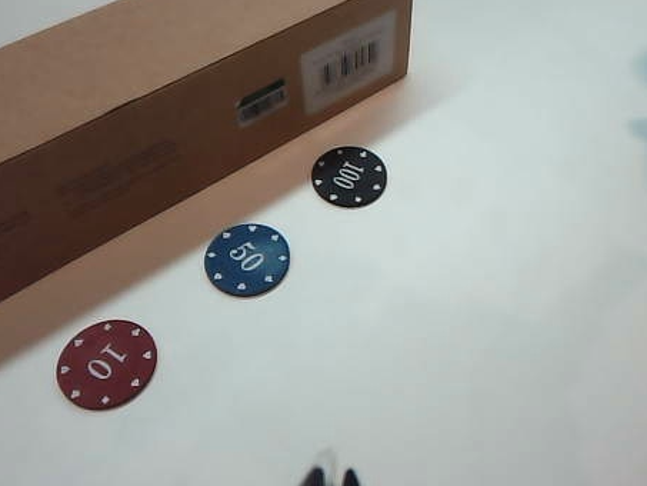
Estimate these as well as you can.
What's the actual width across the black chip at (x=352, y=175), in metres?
My estimate is 0.038 metres.
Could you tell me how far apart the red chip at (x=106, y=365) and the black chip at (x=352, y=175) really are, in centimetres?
Around 14.3 centimetres, point to point.
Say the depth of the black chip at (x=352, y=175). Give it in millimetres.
Approximately 332 millimetres.
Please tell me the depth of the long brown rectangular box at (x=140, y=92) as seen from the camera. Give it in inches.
The camera is 10.4 inches from the long brown rectangular box at (x=140, y=92).
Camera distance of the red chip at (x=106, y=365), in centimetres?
Close to 26.6 centimetres.
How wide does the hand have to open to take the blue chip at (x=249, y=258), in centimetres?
Maybe 3.8 centimetres.
